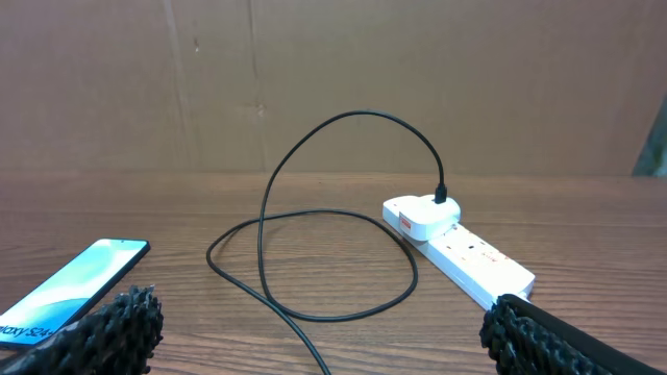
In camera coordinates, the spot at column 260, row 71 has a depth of 0.568 metres.
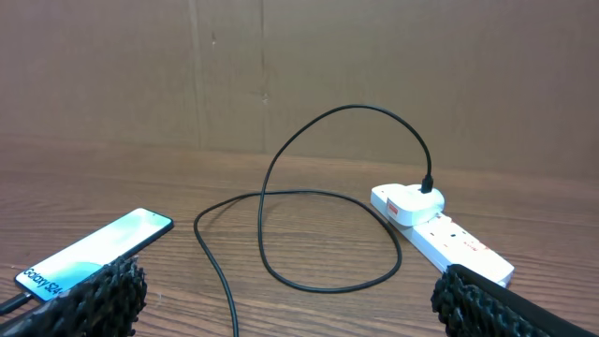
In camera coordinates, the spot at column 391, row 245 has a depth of 0.386 metres.
